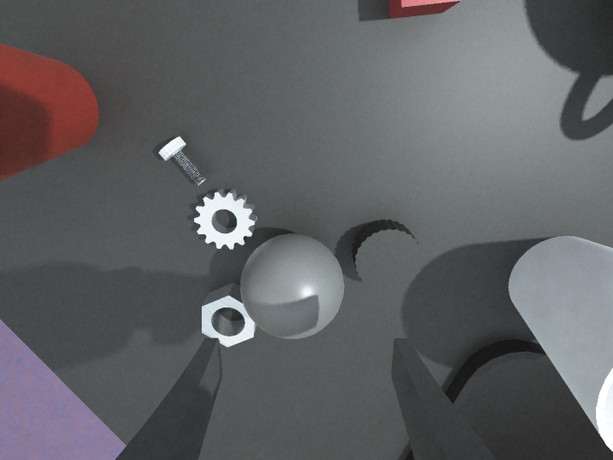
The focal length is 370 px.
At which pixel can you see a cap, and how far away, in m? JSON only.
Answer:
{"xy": [386, 255], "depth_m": 0.210}

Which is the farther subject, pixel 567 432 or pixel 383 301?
pixel 567 432

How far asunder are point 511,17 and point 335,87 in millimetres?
92

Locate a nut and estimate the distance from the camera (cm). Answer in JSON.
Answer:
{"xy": [223, 324], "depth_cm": 23.9}

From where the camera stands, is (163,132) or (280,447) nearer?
(163,132)

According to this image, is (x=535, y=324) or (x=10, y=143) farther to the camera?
(x=535, y=324)

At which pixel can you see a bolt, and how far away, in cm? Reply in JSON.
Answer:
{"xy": [180, 158], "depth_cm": 20.2}

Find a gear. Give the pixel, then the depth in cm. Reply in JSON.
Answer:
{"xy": [218, 229], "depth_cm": 21.7}

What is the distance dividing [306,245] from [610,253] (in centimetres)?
15.2

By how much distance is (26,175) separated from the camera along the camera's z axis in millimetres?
215

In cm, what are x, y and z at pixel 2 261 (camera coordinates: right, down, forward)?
(-19.1, 2.0, 23.4)

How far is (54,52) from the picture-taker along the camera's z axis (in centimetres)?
19.3

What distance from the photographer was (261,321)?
18.6 centimetres

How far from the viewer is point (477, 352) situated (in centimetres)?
25.2

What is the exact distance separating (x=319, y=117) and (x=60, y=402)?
1410mm

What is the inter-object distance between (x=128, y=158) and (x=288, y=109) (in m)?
0.095

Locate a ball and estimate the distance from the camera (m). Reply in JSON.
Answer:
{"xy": [292, 286], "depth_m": 0.177}

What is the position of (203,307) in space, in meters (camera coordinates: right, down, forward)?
(-0.062, 0.046, 0.224)

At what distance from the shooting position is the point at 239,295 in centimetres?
22.8

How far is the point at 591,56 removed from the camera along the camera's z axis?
0.626ft

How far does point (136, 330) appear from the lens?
0.250m

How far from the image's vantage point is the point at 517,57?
7.53 inches
